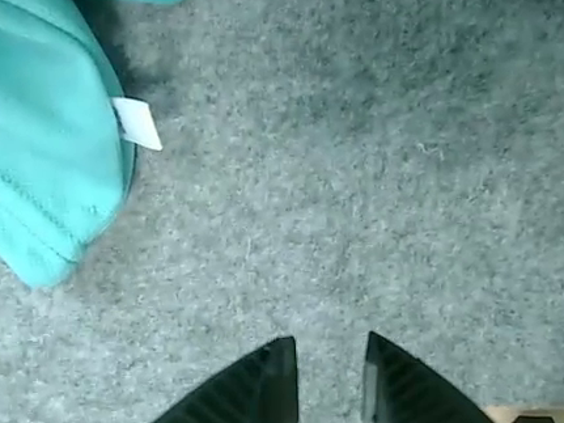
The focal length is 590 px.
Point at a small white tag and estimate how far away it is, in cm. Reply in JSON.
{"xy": [135, 115], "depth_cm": 15.7}
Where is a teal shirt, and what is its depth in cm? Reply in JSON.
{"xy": [18, 148], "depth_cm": 16.7}
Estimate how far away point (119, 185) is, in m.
0.17
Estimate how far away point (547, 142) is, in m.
0.18
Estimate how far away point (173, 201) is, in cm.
18.2
